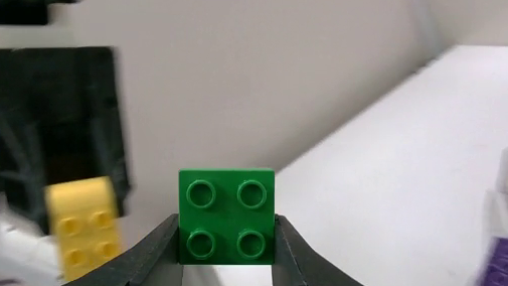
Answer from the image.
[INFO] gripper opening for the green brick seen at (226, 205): 0.031 meters
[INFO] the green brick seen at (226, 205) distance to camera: 0.131 meters
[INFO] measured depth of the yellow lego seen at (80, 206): 0.206 meters
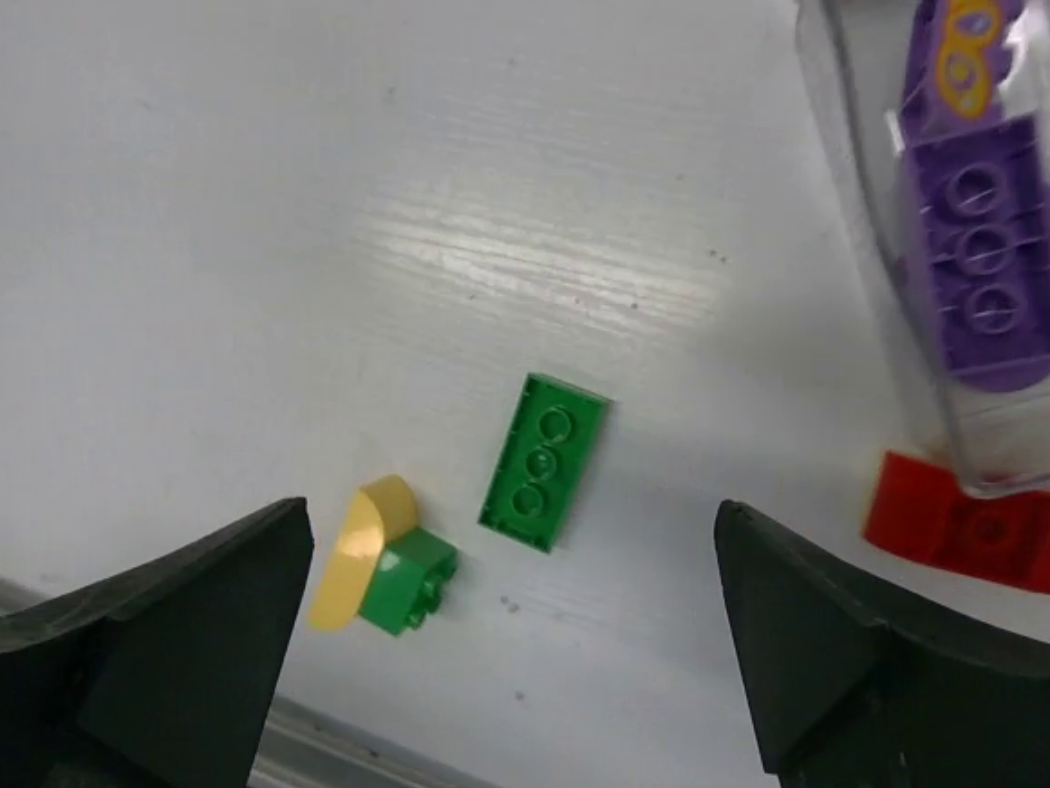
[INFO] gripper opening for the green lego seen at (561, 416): 0.032 meters
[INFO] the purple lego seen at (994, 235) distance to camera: 0.187 meters
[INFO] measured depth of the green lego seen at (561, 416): 0.270 meters
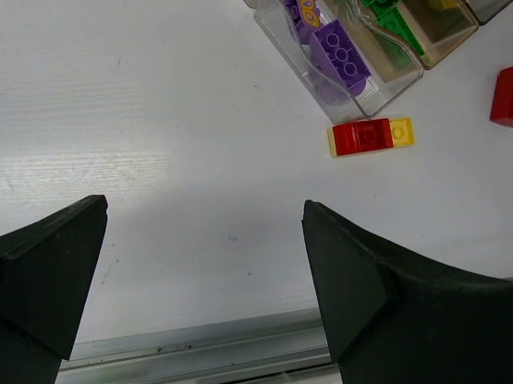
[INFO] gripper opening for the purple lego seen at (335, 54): 0.038 meters
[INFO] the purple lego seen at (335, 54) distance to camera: 0.341 meters
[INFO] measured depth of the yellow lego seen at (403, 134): 0.398 meters
